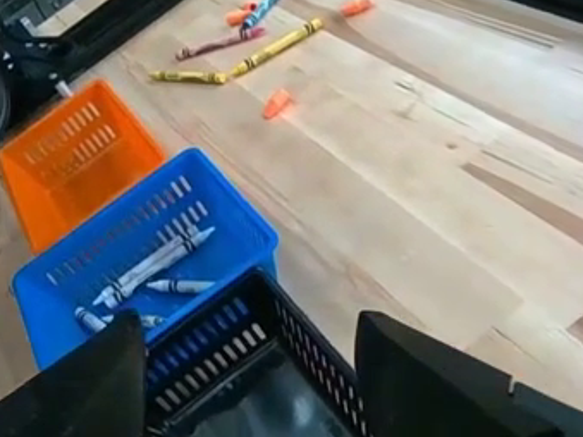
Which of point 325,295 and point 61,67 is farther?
point 61,67

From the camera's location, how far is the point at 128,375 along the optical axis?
8.1 centimetres

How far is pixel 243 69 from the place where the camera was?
50.4cm

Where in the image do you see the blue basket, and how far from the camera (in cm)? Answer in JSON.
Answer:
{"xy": [145, 265], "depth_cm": 38.5}

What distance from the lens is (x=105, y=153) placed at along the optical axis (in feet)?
1.604

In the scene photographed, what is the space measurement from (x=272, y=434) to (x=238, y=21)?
40.7 cm

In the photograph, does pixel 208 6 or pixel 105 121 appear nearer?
pixel 105 121

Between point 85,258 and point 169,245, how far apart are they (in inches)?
2.35

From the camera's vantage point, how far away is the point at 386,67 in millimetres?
453

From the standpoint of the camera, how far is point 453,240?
13.51 inches

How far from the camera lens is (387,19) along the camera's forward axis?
0.489 m

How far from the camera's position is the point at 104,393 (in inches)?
2.72

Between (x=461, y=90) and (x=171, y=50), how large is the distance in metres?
0.299

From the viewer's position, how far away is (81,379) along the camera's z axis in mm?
70

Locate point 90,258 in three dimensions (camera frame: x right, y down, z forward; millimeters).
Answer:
(-139, 28, 368)

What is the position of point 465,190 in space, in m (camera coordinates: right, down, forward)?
(0.104, -0.017, 0.362)

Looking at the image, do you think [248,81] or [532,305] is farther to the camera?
[248,81]

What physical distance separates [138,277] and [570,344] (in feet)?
0.848
